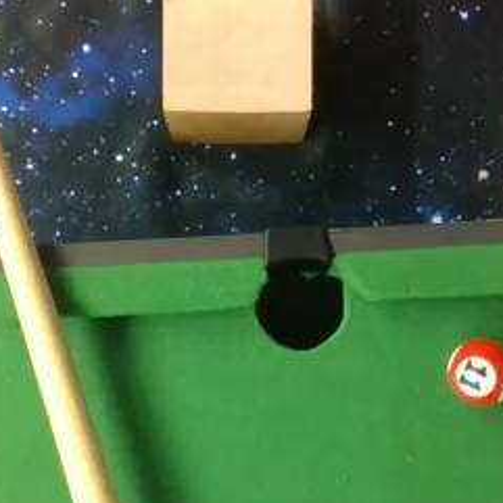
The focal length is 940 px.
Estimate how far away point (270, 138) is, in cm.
40.3
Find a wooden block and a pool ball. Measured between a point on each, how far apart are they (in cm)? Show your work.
Wooden block: at (236, 5), depth ~ 35.7 cm
Pool ball: at (483, 364), depth ~ 34.2 cm
Offset across the image ~ 16.2 cm
Depth offset = 35.7 - 34.2 = 1.5 cm
Distance = sqrt(offset across the image**2 + depth offset**2) = sqrt(16.2**2 + 1.5**2) = 16.3 cm
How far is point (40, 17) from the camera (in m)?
0.414
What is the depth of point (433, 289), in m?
0.351
